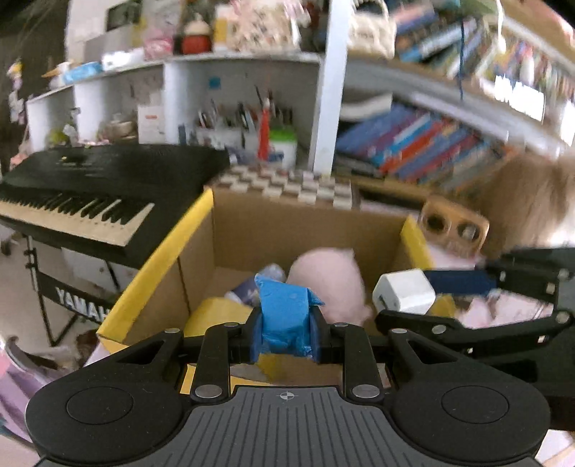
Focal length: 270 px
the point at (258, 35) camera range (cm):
40
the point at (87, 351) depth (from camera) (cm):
80
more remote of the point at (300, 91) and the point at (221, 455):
point at (300, 91)
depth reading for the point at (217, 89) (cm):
75
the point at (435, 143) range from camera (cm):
56
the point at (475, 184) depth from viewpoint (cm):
58
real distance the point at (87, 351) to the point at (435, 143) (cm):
137
